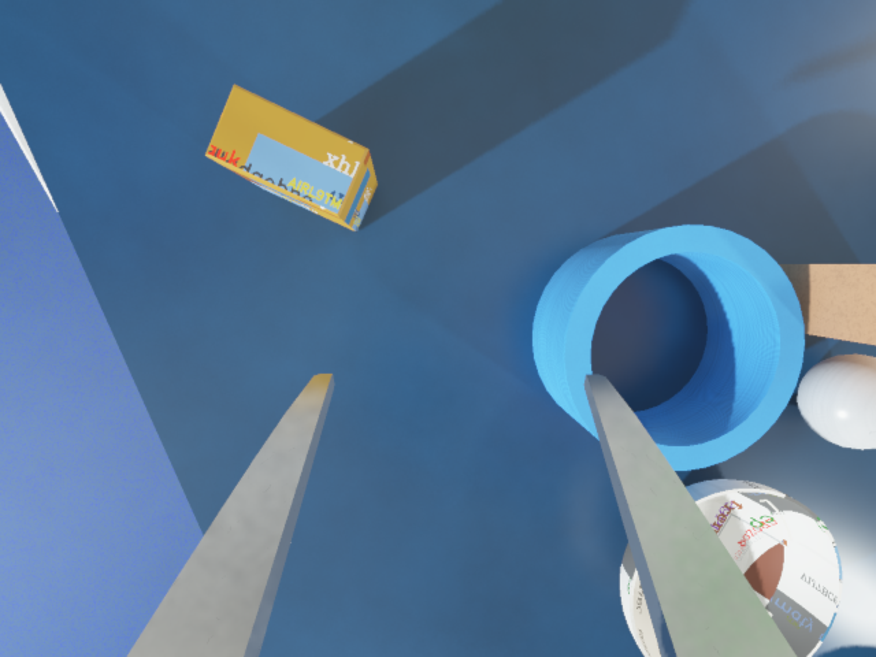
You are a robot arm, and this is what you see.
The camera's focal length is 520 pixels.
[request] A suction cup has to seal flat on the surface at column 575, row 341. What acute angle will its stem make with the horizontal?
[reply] 90°
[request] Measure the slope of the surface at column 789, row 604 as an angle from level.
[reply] 61°
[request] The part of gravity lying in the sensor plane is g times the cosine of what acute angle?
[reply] 82°
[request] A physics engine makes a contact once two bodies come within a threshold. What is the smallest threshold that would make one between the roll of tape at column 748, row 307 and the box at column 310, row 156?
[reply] 89 millimeters
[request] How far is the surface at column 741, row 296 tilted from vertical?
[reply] 0°
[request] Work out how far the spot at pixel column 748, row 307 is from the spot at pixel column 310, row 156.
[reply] 183 millimeters
